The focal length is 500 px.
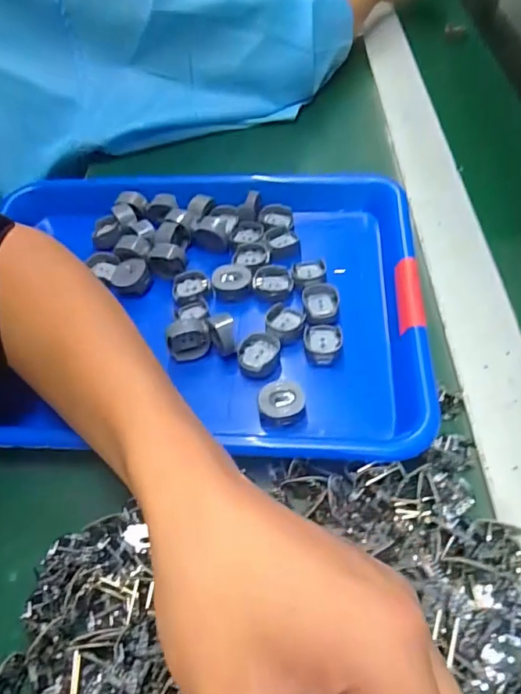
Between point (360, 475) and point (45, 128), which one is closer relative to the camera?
point (360, 475)

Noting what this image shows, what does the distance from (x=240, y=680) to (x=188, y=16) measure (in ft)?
1.688

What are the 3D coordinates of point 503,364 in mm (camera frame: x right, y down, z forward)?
(158, 12, 323)

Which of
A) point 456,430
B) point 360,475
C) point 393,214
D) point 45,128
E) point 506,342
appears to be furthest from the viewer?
point 45,128

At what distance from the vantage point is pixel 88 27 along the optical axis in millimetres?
487

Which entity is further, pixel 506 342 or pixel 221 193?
pixel 221 193

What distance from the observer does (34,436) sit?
0.282 m

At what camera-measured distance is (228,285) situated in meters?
0.363

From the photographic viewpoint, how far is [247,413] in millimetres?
316

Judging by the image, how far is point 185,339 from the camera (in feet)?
1.098

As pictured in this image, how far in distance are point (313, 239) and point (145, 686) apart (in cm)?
33.4

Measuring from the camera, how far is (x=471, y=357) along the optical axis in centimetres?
32.9

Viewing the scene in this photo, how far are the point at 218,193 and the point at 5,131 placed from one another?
0.267 m

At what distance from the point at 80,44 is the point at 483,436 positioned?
0.513 m

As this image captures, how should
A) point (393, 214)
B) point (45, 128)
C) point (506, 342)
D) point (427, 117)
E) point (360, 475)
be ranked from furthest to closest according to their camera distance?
point (45, 128)
point (427, 117)
point (393, 214)
point (506, 342)
point (360, 475)

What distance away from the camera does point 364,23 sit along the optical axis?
63.6cm

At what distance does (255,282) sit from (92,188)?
18.1 cm

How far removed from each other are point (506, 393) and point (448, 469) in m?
0.068

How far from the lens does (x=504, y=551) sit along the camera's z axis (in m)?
0.245

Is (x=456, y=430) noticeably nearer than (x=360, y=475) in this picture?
No

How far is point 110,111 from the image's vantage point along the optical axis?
50.4cm

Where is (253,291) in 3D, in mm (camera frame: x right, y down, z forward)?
(-4, -40, 367)

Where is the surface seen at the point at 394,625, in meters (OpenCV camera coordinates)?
(0.035, 0.073, 0.129)
